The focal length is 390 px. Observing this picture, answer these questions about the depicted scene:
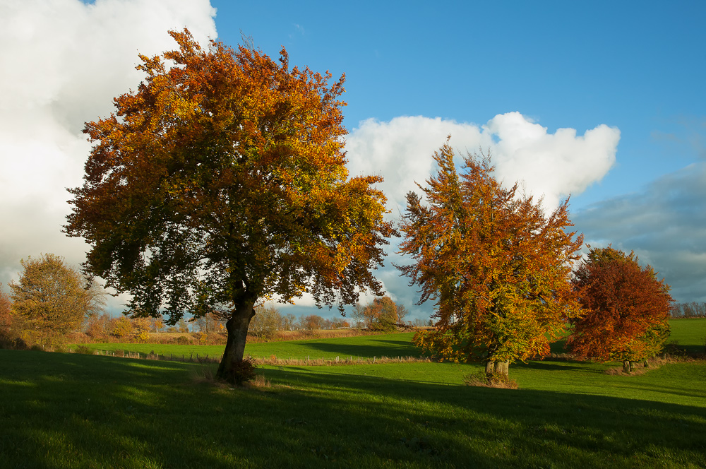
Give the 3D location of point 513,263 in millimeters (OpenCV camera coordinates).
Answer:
(9706, 1771, 23531)

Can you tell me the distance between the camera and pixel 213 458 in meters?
5.78

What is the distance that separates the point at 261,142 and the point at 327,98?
17.3 feet

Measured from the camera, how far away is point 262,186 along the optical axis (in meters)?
14.0

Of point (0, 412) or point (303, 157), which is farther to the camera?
point (303, 157)

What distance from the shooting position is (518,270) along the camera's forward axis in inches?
930

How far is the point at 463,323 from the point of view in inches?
915

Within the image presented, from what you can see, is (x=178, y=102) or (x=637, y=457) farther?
(x=178, y=102)

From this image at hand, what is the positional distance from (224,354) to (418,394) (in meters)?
8.03

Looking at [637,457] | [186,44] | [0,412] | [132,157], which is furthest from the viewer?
[186,44]

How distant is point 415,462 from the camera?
5.71 m

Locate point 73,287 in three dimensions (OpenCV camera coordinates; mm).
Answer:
(-36955, 6944, 51406)

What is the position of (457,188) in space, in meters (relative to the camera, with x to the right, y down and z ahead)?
(6.89, -3.04, 25.59)

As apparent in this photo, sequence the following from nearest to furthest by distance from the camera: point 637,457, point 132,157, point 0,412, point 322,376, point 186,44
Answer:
point 637,457 → point 0,412 → point 132,157 → point 186,44 → point 322,376

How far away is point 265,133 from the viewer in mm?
16391

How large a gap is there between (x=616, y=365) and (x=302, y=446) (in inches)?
2146

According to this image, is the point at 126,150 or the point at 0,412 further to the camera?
the point at 126,150

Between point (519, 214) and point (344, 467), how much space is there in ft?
73.1

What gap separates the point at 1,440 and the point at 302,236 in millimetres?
9575

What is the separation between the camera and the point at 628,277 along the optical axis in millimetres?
41500

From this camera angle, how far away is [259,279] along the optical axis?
14.5 m

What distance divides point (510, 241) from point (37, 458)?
23.4 metres

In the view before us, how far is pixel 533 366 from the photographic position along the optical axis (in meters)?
48.8
